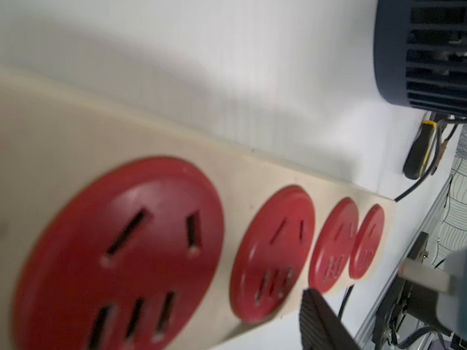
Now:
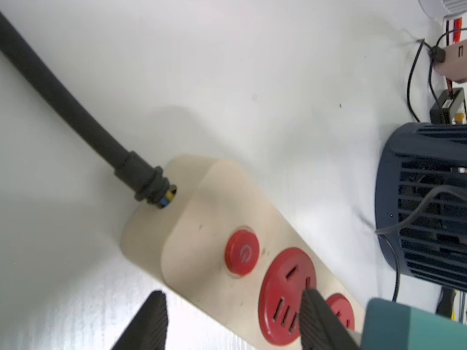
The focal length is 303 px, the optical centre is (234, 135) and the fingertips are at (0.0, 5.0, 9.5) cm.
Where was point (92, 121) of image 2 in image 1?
out of view
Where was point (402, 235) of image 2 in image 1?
[410, 43]
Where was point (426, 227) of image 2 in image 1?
[445, 24]
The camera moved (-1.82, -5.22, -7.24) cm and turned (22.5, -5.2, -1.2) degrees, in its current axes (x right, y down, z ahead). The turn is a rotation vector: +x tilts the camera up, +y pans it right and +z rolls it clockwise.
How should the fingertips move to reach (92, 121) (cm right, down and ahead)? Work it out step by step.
Same point in image 1: out of view, so can't triangulate
Estimated depth ≈ 10.2 cm
Right of the camera = (x − centre x) × depth ÷ focal length = (92 − 234) × 10.2 ÷ 303 = -4.8 cm
Down from the camera = (y − centre y) × depth ÷ focal length = (121 − 135) × 10.2 ÷ 303 = -0.5 cm
From the fingertips = (right, down, depth) − fingertips = (-4.8, -0.5, 10.2) − (0.0, 5.0, 9.5) = (-4.8, -5.5, 0.7) cm
Would the fingertips close on that exact spot? no
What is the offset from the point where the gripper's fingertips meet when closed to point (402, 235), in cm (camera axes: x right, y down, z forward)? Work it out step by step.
Same point in image 1: (410, 43)
Lens distortion: small, but non-square pixels can throw off triangulation
Estimated depth ≈ 23.5 cm
Right of the camera ≈ 13.1 cm
Down from the camera ≈ 7.3 cm
From the fingertips = (right, down, depth) − fingertips = (13.1, 7.3, 23.5) − (0.0, 5.0, 9.5) = (13.1, 2.3, 14.0) cm
Would the fingertips close on that exact spot? no
